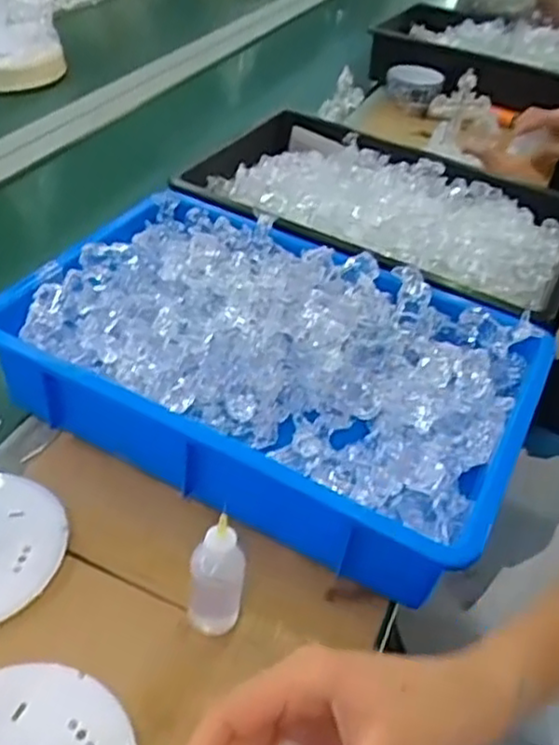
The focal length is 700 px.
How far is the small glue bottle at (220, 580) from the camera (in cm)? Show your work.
Edges: (223, 511), (217, 636)
Physical size ≈ 8.0 cm
Size in pixels = sqrt((223 - 217)^2 + (636 - 511)^2) = 125 px
Distance = focal length * physical size / size in pixels = 700 * 8.0 / 125 = 44.8 cm
